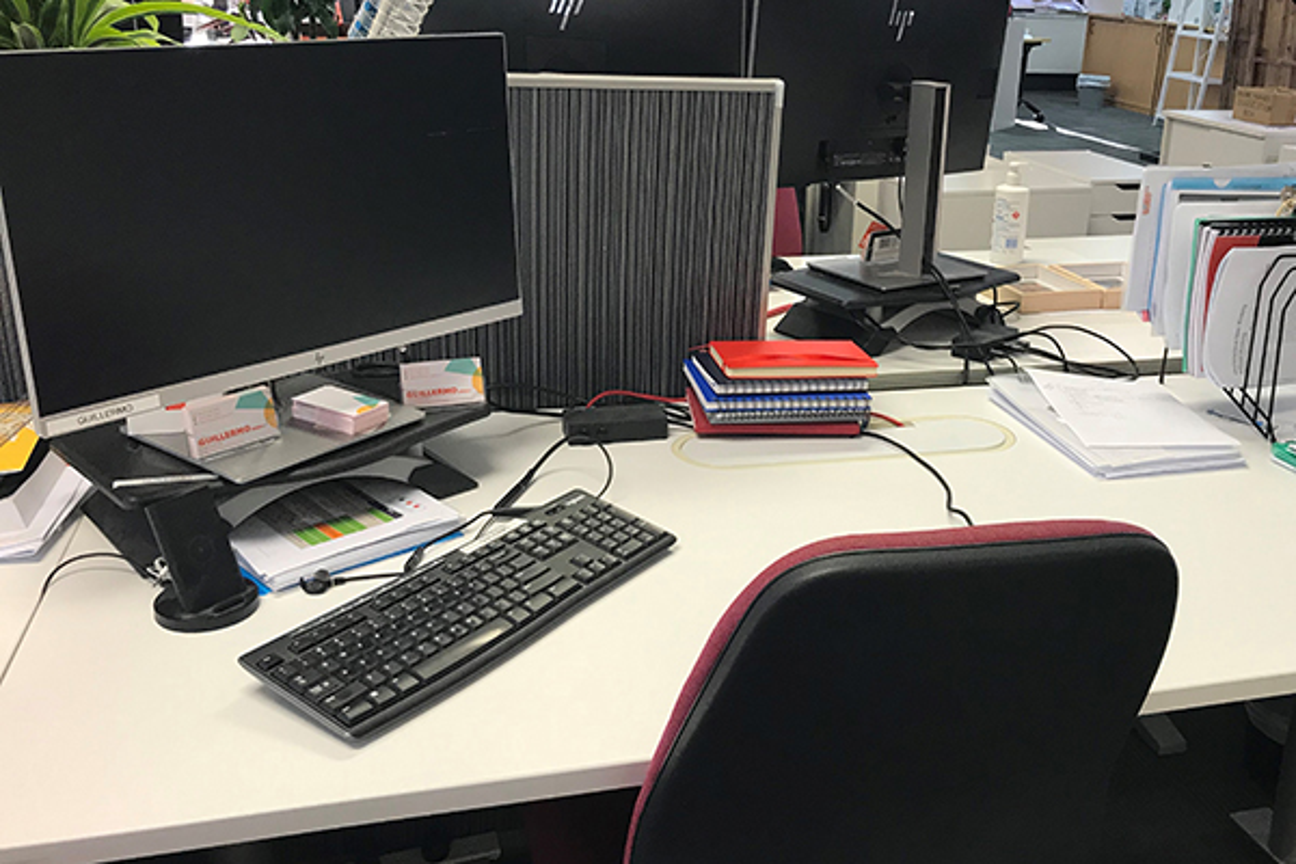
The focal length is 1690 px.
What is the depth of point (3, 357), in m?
1.898
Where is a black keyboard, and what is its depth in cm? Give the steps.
Position in the image: (454, 616)
Edge pixels: (286, 698), (662, 530)
Size in pixels = sqrt((662 - 286)**2 + (698 - 530)**2) = 412 px
Actual size ~ 38.0 cm
Distance from the camera = focal length * actual size / size in pixels = 1690 * 38.0 / 412 = 155.9 cm
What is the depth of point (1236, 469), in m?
1.900
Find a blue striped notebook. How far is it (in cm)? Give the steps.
Position in the image: (767, 383)
Edge pixels: (685, 363), (865, 389)
Size in pixels = sqrt((865 - 685)**2 + (389 - 363)**2) = 182 px
Actual size ~ 21.4 cm
Distance from the camera = focal length * actual size / size in pixels = 1690 * 21.4 / 182 = 198.7 cm
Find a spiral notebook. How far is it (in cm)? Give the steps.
Position in the image: (776, 405)
Edge pixels: (696, 398), (867, 411)
Size in pixels = sqrt((867 - 696)**2 + (411 - 398)**2) = 171 px
Actual size ~ 19.9 cm
Distance from the camera = focal length * actual size / size in pixels = 1690 * 19.9 / 171 = 196.7 cm
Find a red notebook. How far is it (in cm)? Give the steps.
Position in the image: (793, 359)
Edge pixels: (711, 355), (875, 361)
Size in pixels = sqrt((875 - 711)**2 + (361 - 355)**2) = 164 px
Actual size ~ 19.3 cm
Distance from the camera = focal length * actual size / size in pixels = 1690 * 19.3 / 164 = 198.9 cm
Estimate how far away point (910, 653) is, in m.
1.299
